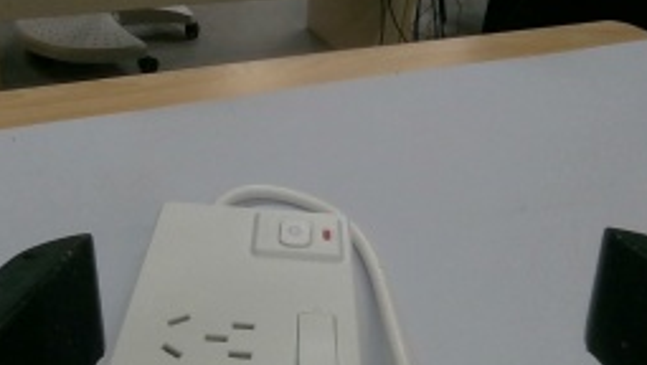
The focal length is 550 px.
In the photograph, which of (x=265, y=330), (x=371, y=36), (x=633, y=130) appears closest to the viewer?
(x=265, y=330)

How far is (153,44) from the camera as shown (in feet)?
6.543

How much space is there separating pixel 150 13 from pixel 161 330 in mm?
1951

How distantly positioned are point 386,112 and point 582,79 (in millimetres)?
193

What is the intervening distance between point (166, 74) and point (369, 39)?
1.442m

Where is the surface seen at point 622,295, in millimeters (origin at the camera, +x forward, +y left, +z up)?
(89, -47, -18)

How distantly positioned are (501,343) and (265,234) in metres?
0.111

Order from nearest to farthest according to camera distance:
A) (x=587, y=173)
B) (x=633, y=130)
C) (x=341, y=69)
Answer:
(x=587, y=173) < (x=633, y=130) < (x=341, y=69)

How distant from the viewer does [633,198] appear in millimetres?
339

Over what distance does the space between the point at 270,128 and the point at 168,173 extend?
81 mm

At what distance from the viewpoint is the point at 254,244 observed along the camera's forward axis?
0.752ft

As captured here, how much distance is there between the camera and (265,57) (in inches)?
78.62

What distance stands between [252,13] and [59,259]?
2362mm

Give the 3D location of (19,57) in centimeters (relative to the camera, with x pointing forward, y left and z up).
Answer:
(180.2, 101.8, 41.9)

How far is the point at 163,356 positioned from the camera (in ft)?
0.593

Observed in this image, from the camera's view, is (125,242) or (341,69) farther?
(341,69)

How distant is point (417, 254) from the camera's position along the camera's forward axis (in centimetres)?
27.6

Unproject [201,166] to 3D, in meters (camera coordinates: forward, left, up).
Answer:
(0.318, 0.071, 0.009)

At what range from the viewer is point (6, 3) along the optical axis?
3.986ft

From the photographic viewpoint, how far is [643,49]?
559mm

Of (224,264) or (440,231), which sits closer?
(224,264)

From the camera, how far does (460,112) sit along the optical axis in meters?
0.407
